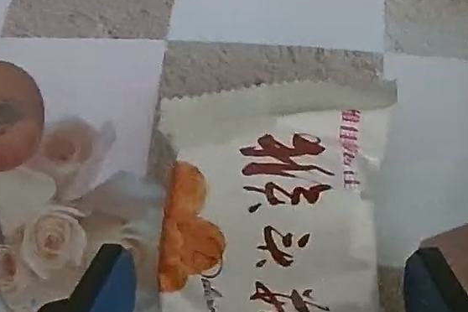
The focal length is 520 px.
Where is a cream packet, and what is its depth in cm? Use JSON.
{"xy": [267, 257], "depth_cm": 10.7}
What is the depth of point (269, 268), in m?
0.107
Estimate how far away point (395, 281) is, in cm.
13.0
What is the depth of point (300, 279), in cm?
10.6
